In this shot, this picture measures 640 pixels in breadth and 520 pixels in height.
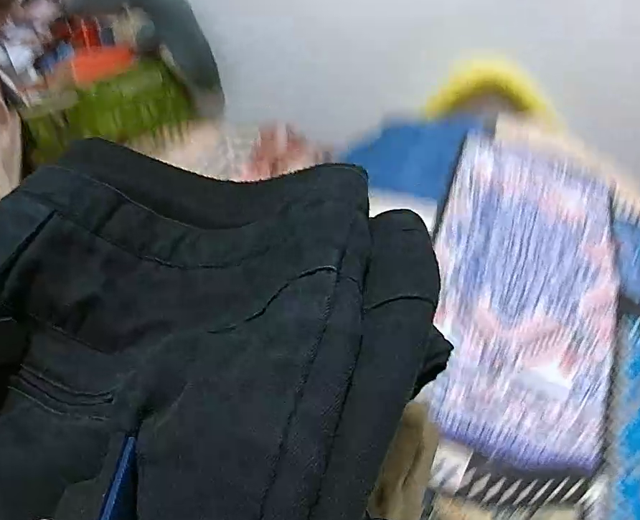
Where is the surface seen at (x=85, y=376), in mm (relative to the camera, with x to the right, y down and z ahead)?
(-92, 45, 154)

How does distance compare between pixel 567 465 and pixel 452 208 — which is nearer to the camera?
pixel 567 465

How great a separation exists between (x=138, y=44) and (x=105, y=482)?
4.960 ft

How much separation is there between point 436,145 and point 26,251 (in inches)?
15.69

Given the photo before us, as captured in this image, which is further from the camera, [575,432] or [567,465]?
[575,432]

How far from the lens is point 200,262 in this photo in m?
0.177

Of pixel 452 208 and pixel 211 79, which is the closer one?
pixel 452 208

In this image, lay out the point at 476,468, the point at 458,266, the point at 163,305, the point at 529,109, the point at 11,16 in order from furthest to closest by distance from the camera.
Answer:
the point at 11,16, the point at 529,109, the point at 458,266, the point at 476,468, the point at 163,305

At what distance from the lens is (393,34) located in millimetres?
1171

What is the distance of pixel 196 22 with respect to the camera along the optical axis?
1.274 m

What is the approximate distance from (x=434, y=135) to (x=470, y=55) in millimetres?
845

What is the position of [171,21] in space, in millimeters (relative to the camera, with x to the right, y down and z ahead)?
(-419, -805, 1255)

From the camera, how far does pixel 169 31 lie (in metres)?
1.275

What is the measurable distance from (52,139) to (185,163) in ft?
2.903

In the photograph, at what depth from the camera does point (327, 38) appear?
1255 millimetres

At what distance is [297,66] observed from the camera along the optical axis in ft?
4.412

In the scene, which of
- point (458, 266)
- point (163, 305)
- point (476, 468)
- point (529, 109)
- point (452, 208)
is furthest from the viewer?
point (529, 109)

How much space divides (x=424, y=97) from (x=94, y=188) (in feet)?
4.033

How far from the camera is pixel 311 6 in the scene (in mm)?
1211

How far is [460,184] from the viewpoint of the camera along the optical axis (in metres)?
0.397

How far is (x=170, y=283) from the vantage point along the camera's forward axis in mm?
174

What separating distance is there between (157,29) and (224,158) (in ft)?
2.754

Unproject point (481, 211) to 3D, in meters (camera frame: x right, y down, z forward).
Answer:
(0.142, -0.045, 0.369)
